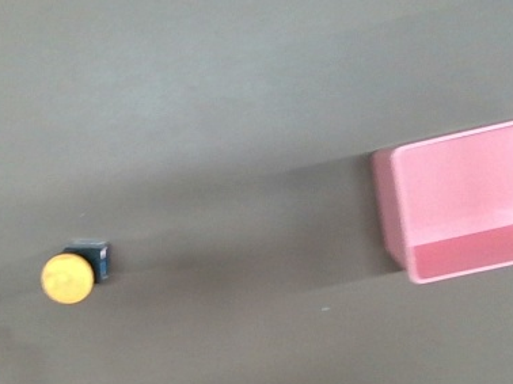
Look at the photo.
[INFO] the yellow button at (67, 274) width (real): 4.0 cm
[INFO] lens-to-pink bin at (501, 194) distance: 46.2 cm
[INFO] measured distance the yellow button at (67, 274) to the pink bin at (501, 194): 38.2 cm
